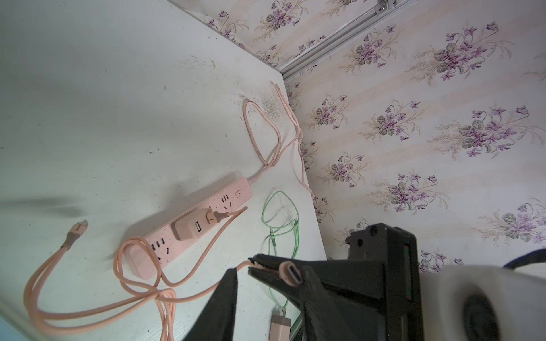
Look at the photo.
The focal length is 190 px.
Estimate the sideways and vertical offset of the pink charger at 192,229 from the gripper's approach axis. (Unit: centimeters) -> left 9.7 centimeters, down 8.5 centimeters
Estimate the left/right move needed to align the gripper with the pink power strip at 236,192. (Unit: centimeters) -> left 6.5 centimeters
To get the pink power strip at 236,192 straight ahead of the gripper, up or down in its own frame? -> down
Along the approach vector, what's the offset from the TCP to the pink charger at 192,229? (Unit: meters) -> 0.120 meters
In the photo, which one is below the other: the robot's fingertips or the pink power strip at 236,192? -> the robot's fingertips
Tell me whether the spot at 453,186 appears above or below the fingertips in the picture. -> above
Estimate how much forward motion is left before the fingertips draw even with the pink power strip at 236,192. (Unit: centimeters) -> 25.0 centimeters
